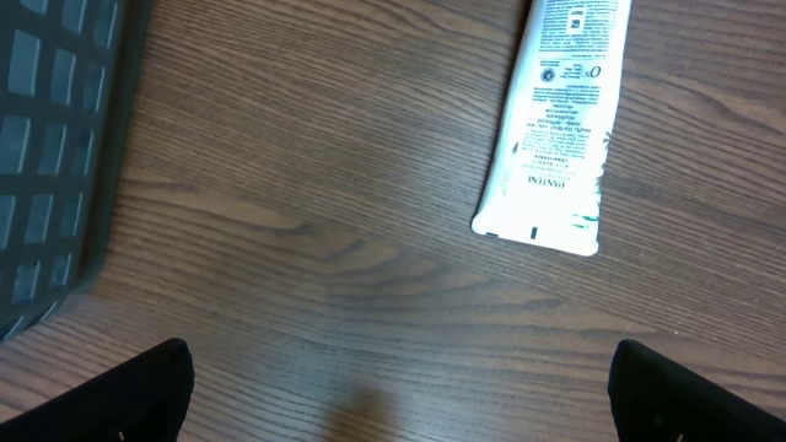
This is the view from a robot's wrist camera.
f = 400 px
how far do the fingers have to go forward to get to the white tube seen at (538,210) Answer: 148 mm.
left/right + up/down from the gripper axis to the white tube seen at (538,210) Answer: 87 mm right; 27 mm down.
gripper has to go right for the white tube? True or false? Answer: True.
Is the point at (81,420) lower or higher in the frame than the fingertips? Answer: Lower.
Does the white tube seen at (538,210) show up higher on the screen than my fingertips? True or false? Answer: True.
